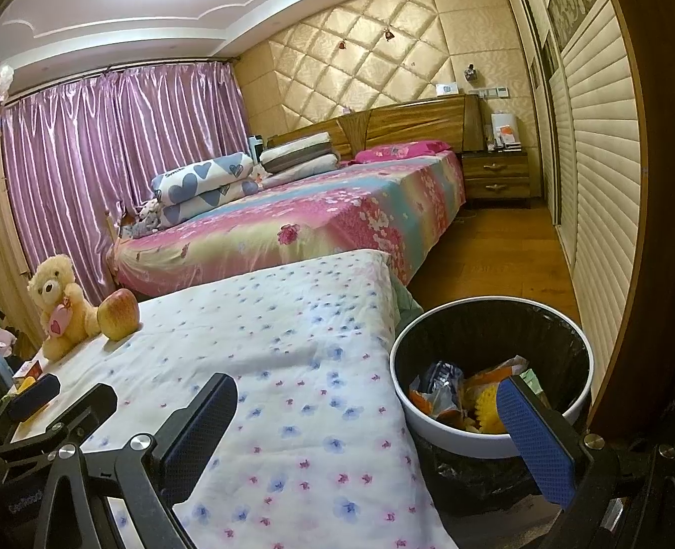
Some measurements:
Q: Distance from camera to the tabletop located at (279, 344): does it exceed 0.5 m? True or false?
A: false
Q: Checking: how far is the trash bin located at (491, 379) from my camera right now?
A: Close to 0.313 m.
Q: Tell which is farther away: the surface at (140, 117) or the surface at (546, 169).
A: It would be the surface at (140, 117).
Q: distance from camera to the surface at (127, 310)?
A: It's roughly 0.450 m from the lens.
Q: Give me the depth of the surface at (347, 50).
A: It's about 2.357 m away.
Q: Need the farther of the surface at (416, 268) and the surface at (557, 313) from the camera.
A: The surface at (416, 268) is deeper.
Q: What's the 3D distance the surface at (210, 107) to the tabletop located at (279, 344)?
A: Roughly 3.377 m.
